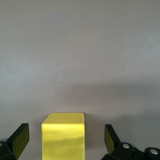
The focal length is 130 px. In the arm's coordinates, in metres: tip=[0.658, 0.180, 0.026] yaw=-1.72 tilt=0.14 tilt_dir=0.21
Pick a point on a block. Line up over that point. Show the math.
Block: at (63, 136)
Going straight down, the gripper lands at: (68, 127)
Error right in the image ≈ -0.004 m
Error up in the image ≈ -0.004 m
Image right, in the arm's axes = (cos(yaw), sin(yaw)) = (cos(-1.72), sin(-1.72)) = (-0.149, -0.989)
Image up, in the arm's axes = (-sin(yaw), cos(yaw)) = (0.989, -0.149)
Move = error right * image right + error up * image up = -0.004 * (-0.149, -0.989) + (-0.004) * (0.989, -0.149) = (-0.003, 0.005) m
Target = tip + move = (0.658, 0.180) + (-0.003, 0.005) = (0.655, 0.185) m
Distance to move = sqrt((-0.003)^2 + 0.005^2) = 0.006 m
Lined up before the move (within 0.02 m)? 0.006 < 0.02, so yes
